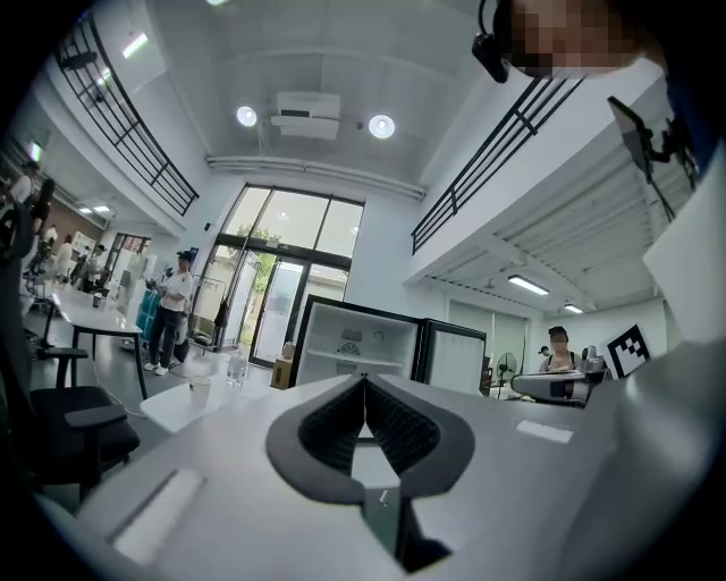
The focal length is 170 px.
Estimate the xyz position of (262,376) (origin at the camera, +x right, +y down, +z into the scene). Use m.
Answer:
(-1.829, 1.532, 2.658)

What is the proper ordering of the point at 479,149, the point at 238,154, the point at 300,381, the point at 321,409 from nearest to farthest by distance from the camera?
1. the point at 321,409
2. the point at 300,381
3. the point at 479,149
4. the point at 238,154

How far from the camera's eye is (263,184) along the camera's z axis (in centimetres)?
378.1

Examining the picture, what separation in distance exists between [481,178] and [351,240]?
2.785 metres

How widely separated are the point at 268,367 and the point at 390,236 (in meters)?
3.799

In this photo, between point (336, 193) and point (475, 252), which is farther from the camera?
point (336, 193)

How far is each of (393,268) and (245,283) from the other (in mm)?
3281

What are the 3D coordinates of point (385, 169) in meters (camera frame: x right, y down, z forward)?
(0.512, -2.958, 3.632)

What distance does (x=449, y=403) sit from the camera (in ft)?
0.216

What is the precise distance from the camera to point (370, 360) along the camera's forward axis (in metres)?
0.592

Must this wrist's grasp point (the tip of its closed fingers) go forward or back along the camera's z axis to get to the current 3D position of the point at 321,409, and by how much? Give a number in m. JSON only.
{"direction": "back", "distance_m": 0.044}

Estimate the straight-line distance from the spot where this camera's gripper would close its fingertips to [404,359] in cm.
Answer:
54.8

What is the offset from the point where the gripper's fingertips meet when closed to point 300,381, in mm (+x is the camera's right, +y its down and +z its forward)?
(-200, 218, 354)

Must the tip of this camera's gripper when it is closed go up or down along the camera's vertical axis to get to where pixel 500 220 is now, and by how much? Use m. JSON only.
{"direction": "up", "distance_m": 0.766}

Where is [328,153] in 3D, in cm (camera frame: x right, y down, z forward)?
(-87.1, -338.7, 350.5)

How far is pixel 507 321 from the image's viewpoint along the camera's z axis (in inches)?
147.01

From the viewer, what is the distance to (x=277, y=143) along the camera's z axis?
3265mm

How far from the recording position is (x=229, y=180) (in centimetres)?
336.8

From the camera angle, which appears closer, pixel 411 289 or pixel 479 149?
pixel 479 149

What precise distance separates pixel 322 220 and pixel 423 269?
2586 mm

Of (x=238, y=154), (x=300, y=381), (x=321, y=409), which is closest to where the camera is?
(x=321, y=409)

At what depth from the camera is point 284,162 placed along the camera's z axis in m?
3.274

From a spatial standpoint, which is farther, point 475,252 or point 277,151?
point 277,151

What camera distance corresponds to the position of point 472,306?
12.085 ft

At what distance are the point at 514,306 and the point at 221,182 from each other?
8520 millimetres

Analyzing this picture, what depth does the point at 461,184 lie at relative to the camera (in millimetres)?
2097

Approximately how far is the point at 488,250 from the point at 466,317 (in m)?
2.194
